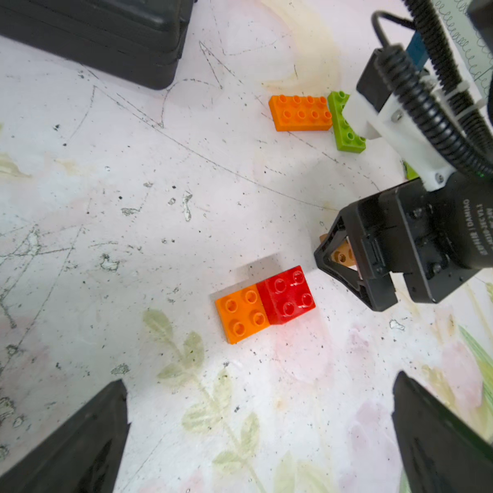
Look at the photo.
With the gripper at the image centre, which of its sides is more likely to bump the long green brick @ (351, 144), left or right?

right

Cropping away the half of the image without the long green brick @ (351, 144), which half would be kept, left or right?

right

